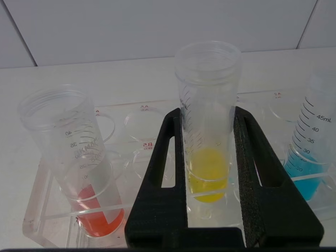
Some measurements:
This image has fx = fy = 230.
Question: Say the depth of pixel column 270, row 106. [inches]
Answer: I'd estimate 10.8 in.

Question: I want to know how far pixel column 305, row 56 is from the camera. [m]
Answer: Roughly 0.341 m from the viewpoint.

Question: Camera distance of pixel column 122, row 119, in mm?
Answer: I'd say 271 mm.

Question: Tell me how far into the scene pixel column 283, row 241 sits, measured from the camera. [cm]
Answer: Around 6.0 cm.

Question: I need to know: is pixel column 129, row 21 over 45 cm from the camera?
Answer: No.

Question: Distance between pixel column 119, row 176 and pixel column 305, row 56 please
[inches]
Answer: About 12.9 in apart.

